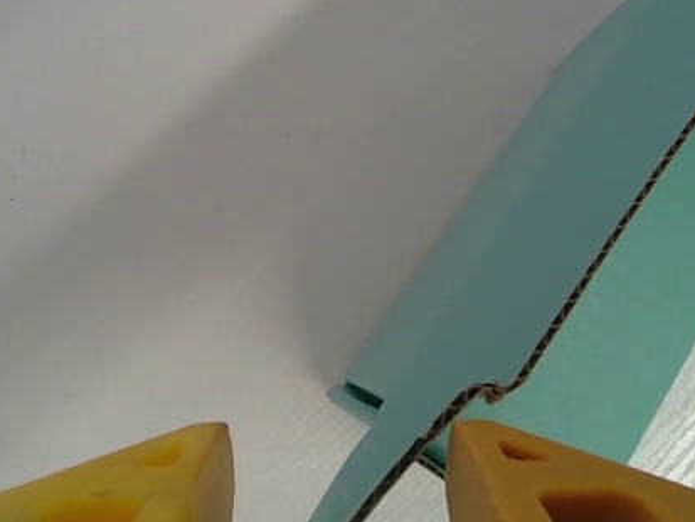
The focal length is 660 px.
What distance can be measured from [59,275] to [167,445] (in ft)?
0.564

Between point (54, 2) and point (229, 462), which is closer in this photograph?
point (229, 462)

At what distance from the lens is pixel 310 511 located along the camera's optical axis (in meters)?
0.228

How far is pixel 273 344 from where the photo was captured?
0.770 feet

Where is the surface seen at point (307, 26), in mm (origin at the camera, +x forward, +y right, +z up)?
(249, -16, 91)

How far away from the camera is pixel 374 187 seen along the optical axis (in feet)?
0.796

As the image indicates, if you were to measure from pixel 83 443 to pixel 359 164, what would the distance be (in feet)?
0.453

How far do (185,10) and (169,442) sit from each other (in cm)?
20.6

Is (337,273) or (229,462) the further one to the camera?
(337,273)

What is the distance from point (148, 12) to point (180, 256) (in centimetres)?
9.6

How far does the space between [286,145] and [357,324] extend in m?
0.070

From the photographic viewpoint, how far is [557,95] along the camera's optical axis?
23.7cm

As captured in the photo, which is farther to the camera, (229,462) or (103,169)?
(103,169)

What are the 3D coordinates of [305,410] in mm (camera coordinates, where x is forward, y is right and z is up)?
(232, -15, -51)

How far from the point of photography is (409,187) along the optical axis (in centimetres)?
24.3

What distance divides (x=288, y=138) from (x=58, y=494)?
18.6 cm

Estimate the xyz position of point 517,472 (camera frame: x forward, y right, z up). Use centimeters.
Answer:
(7.6, 1.9, -2.4)

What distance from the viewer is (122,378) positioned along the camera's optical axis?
0.760 ft

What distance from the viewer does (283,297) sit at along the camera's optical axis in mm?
237

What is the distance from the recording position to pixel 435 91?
248mm

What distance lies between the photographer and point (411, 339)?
0.222 metres
